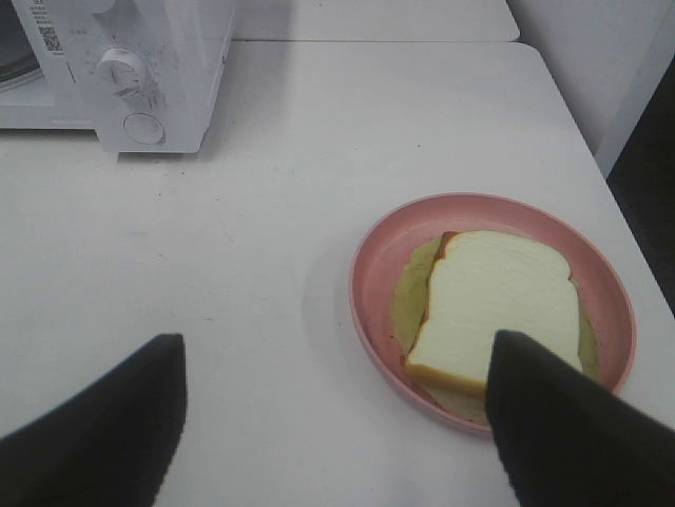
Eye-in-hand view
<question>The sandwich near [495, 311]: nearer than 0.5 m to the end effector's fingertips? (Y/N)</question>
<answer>Y</answer>
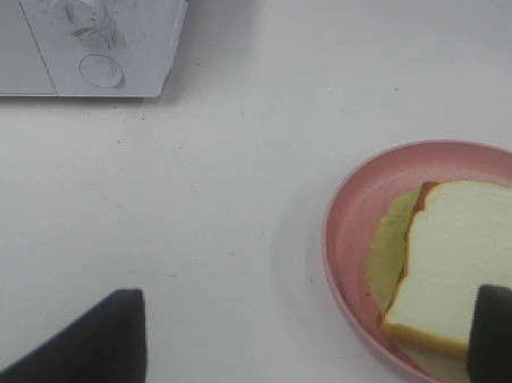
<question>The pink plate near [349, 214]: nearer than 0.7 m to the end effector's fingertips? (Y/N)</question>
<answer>Y</answer>
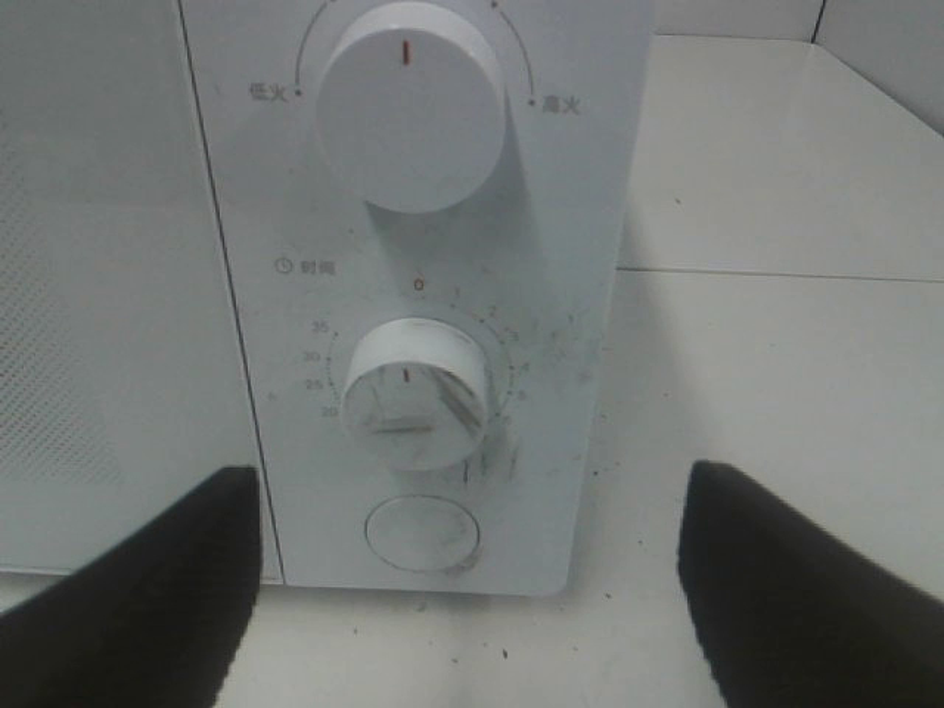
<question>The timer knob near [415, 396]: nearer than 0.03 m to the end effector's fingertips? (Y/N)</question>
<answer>N</answer>
